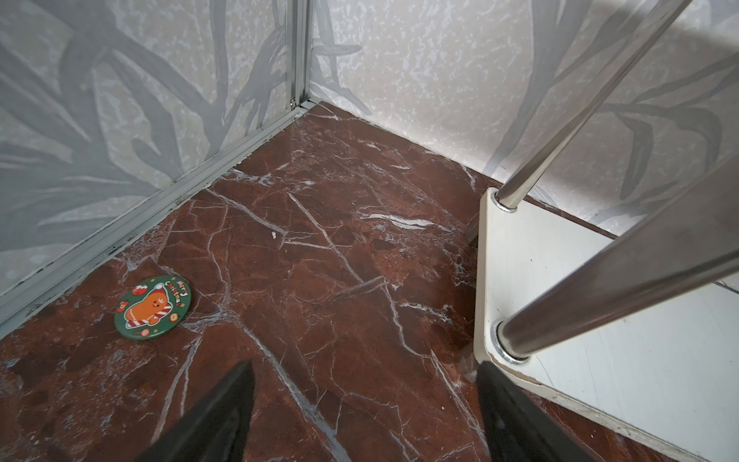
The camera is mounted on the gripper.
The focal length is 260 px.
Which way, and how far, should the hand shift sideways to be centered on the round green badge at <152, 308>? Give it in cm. 16.5 cm left, more or less.
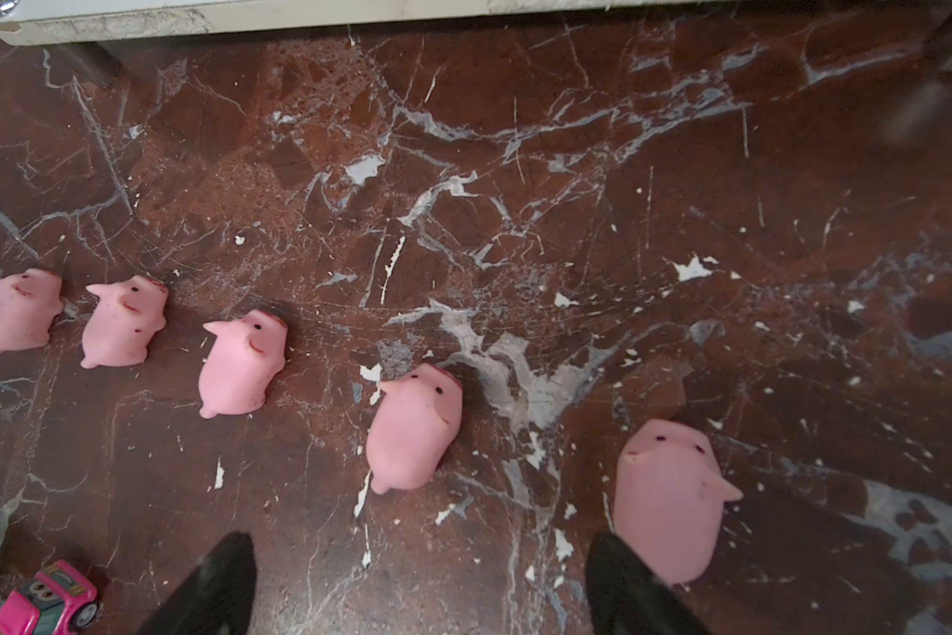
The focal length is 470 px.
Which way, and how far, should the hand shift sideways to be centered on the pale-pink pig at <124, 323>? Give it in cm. 14.3 cm left, more or less.
